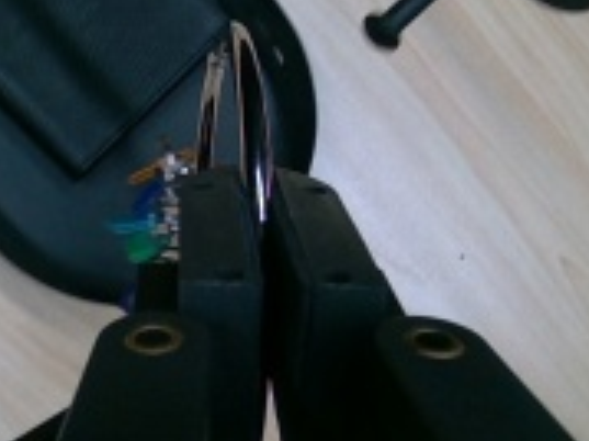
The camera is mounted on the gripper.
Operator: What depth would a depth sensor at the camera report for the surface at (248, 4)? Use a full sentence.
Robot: From where the picture was taken, the surface at (248, 4) is about 12.3 inches away.
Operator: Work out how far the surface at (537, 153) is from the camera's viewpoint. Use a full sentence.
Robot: The surface at (537, 153) is at a depth of 14.4 inches.
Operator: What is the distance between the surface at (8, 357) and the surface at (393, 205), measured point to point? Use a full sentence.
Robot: The segment joining the surface at (8, 357) and the surface at (393, 205) has a length of 7.3 inches.
